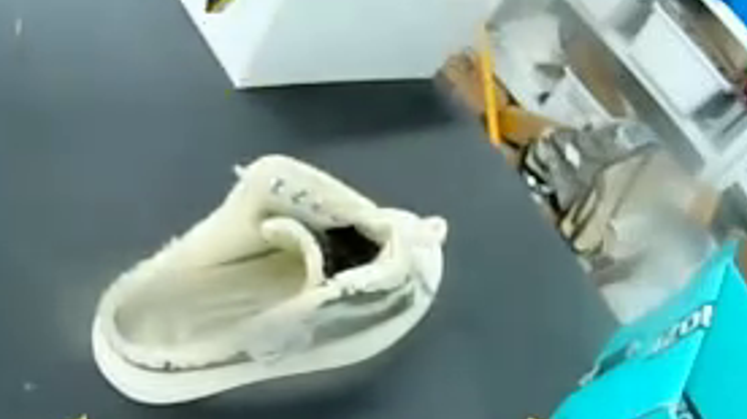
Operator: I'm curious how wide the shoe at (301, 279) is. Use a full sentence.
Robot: To fit around the shoe at (301, 279), the fingers should spread 4.8 inches.
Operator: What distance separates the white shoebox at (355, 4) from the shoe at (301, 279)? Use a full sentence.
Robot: Between the white shoebox at (355, 4) and the shoe at (301, 279), the distance is 11.2 inches.
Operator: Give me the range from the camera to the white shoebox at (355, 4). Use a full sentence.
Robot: The camera sees the white shoebox at (355, 4) at a depth of 19.3 inches.
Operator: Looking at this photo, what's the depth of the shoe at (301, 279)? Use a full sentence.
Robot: Relative to the camera, the shoe at (301, 279) sits at a depth of 13.3 inches.
